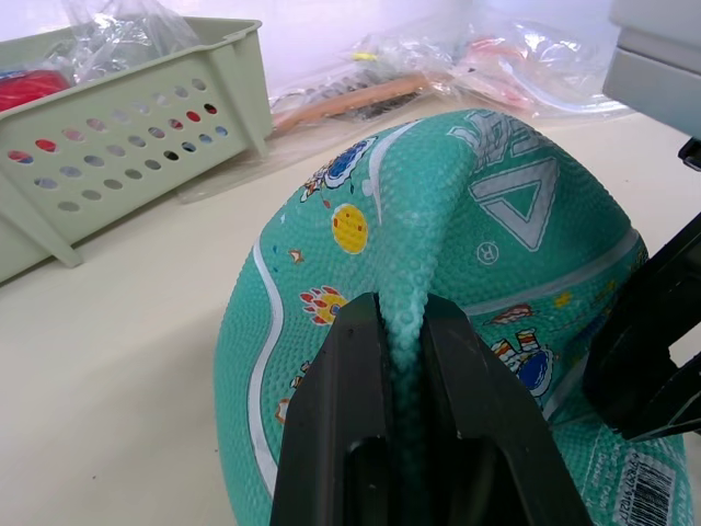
<question>Distance of the spot at (345, 252) from the lens? Round it.</question>
<answer>0.11 m, roughly.</answer>
<question>Find the distance between the spot at (423, 457) and the camera. Round it.</question>
<answer>I'd say 0.07 m.</answer>
<question>Let me know the depth of the spot at (134, 387). Round it.</question>
<answer>0.24 m or so.</answer>
<question>Which of the spot at (198, 172) and the spot at (604, 493) is the camera farther from?</question>
<answer>The more distant is the spot at (198, 172).</answer>
<question>How far away from the viewer does the spot at (318, 249) sit? Round it.</question>
<answer>Looks like 0.12 m.</answer>
<question>Distance, the spot at (31, 190) to the spot at (604, 493)? Round it.</question>
<answer>roughly 0.36 m</answer>
<question>I'd like the distance from the camera to the spot at (31, 190). Round it.</question>
<answer>0.29 m.</answer>
